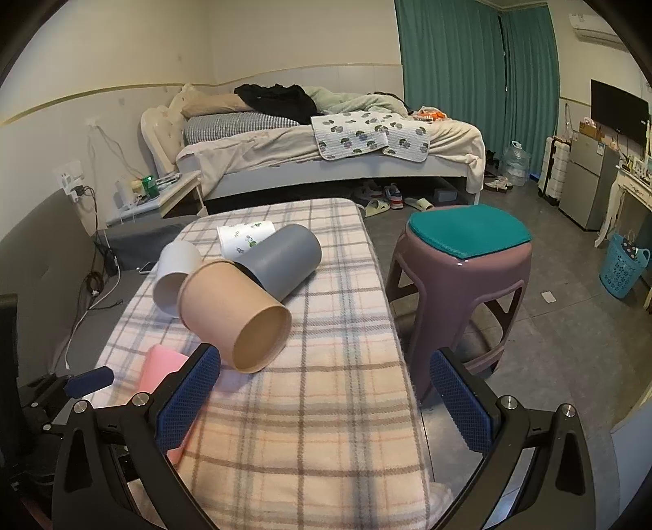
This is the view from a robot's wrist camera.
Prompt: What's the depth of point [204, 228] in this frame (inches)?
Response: 19.5 in.

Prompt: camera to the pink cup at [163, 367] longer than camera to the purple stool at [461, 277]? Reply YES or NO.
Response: NO.

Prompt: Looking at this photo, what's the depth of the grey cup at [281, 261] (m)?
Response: 0.274 m.

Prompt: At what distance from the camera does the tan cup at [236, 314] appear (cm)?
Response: 19.0 cm.

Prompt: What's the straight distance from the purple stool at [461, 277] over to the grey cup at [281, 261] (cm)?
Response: 32.4 cm.

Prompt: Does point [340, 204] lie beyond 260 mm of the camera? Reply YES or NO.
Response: YES.

